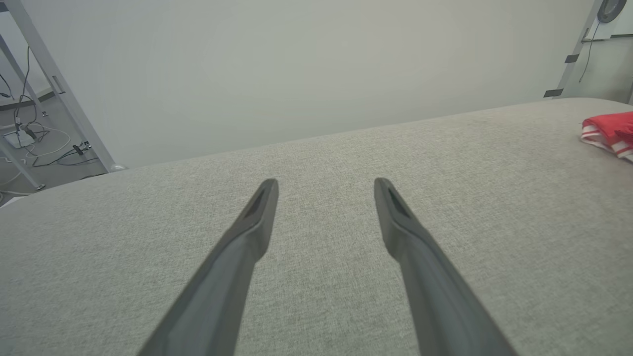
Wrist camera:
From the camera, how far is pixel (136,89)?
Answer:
~19.0 inches
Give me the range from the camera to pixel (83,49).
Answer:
~16.8 inches
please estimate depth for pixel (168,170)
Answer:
~12.1 inches
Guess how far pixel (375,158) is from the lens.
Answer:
~11.1 inches
